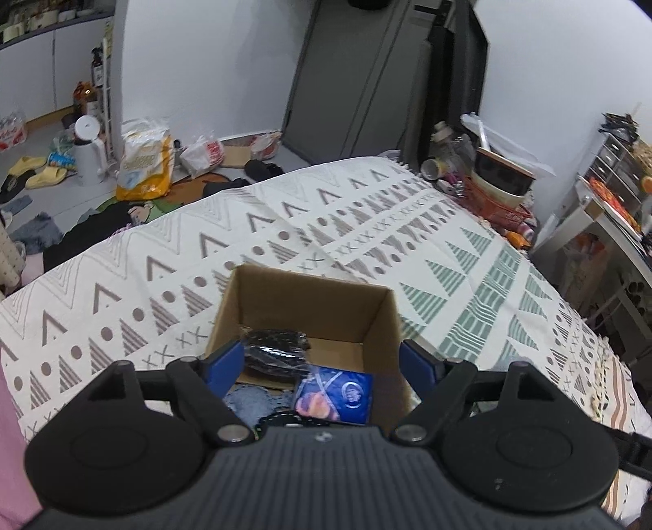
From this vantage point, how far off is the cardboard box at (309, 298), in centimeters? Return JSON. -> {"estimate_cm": 30}
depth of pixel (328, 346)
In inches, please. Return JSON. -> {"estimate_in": 13}
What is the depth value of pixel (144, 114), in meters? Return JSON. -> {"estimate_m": 0.96}
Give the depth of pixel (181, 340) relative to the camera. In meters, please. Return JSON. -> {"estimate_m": 0.30}
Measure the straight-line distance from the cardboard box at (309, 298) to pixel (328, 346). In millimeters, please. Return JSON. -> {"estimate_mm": 71}
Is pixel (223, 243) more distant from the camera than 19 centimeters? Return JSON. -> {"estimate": true}
